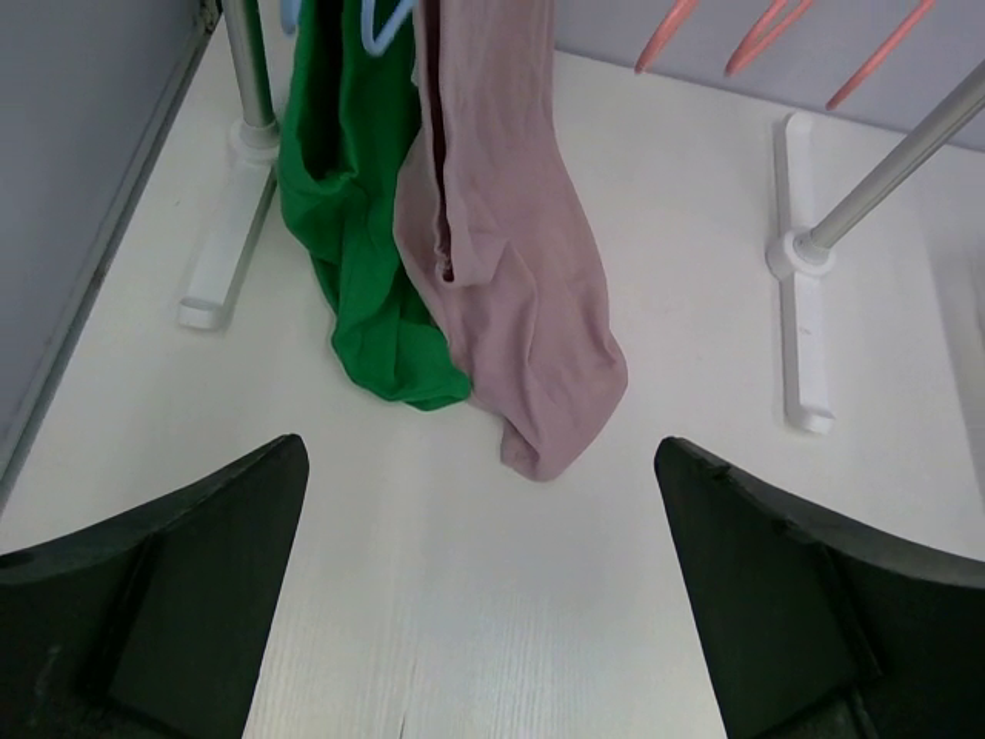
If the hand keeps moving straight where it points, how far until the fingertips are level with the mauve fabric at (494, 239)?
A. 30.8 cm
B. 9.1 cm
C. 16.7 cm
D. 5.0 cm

A

